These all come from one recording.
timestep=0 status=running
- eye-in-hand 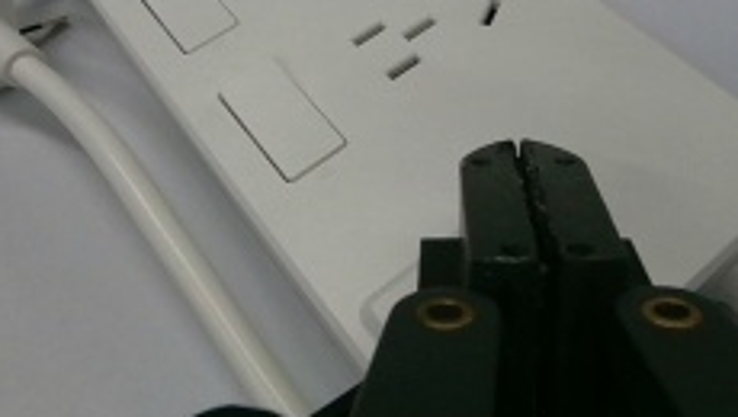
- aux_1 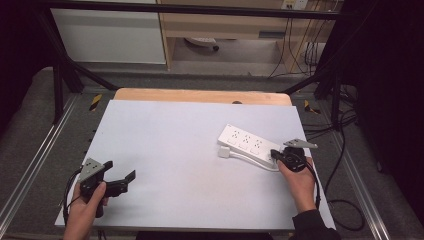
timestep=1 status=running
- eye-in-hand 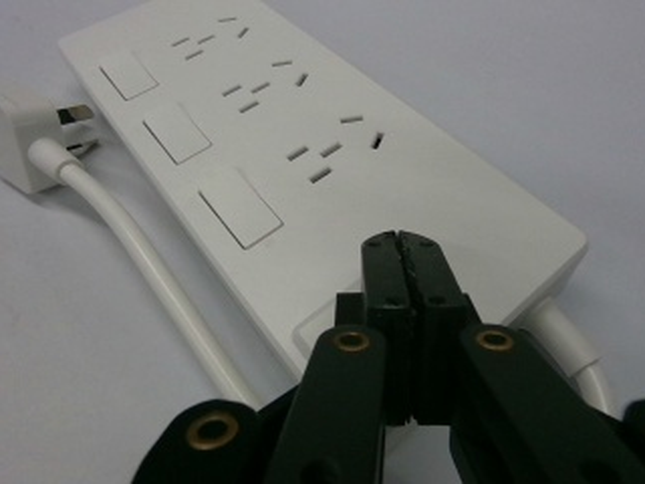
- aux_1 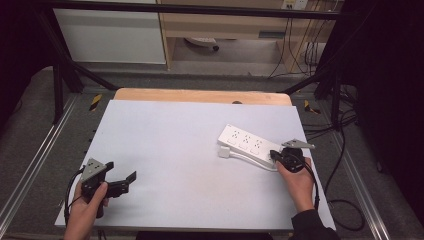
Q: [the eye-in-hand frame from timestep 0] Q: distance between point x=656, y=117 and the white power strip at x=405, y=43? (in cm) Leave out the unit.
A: 5.4
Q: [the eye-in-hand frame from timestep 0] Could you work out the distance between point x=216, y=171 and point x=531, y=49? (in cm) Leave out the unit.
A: 6.7
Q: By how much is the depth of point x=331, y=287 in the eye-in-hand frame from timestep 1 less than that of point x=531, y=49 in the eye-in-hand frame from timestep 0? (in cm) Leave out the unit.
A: 2.2
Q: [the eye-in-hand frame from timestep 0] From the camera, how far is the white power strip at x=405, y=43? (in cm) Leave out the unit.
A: 14.6
